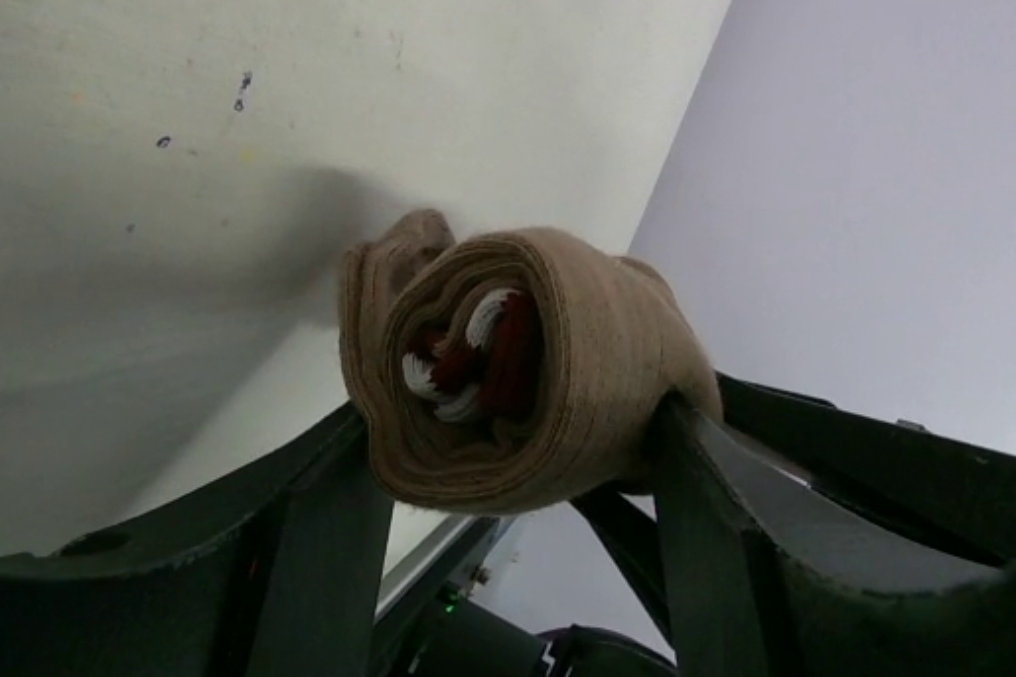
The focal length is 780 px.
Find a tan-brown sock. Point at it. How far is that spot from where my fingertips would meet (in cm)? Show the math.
Where the fingertips would meet: at (524, 401), depth ≈ 14.9 cm
Tan-brown sock: at (588, 364), depth ≈ 11.8 cm
Ahead = object depth - fingertip depth = 11.8 - 14.9 = -3.1 cm
Right of the fingertips ≈ 1.1 cm
Down from the fingertips ≈ -0.9 cm
Total distance = sqrt(ahead^2 + right^2 + down^2) = sqrt((-3.1)^2 + 1.1^2 + (-0.9)^2) = 3.4 cm
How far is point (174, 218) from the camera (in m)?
0.116
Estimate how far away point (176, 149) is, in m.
0.110
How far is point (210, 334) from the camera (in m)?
0.137
